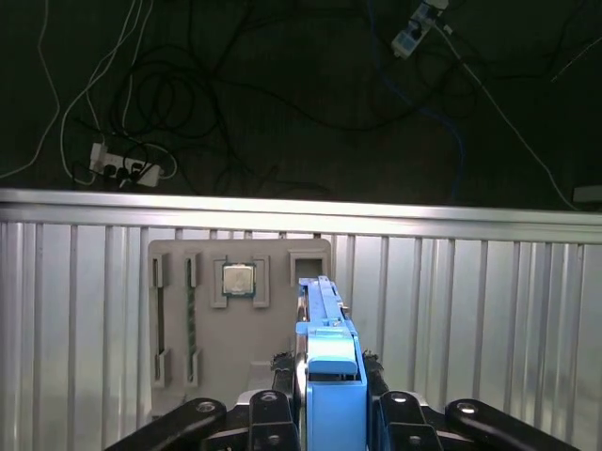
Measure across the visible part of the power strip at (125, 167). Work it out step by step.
Real size ≈ 22.8 cm
Opposite edges: (91, 155), (158, 180)
Size in the image = √((158 − 91)² + (180 − 155)²) = 72 px
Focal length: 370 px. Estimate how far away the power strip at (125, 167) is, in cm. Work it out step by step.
Distance = focal length × real size / size in the image = 370 × 22.8 / 72 = 117.2 cm
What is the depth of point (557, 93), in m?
1.246
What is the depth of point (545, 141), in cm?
125.4
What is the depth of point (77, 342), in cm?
42.0
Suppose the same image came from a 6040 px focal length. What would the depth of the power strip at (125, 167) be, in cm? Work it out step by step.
Distance = focal length × real size / size in the image = 6040 × 22.8 / 72 = 1912.7 cm
